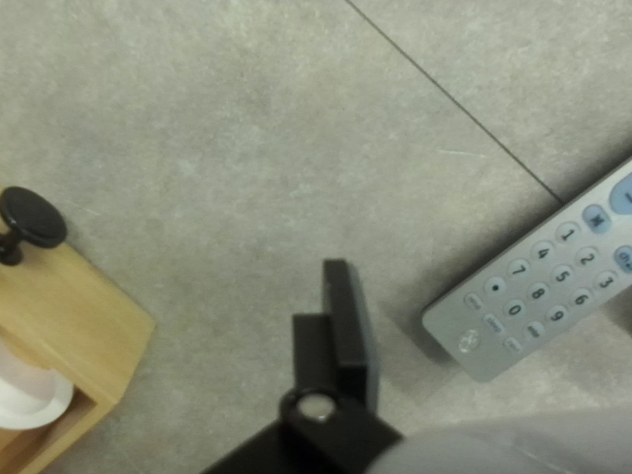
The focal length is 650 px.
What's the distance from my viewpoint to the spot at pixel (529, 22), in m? roughly 0.265 metres
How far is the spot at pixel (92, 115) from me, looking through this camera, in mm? roughly 292 millimetres
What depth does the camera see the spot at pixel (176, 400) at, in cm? roughly 35.6 centimetres
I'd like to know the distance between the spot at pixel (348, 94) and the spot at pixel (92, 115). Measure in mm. roughly 114 millimetres
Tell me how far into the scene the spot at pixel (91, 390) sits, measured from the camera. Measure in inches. roughly 10.5 inches
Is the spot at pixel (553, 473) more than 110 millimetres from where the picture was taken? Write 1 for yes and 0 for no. 0
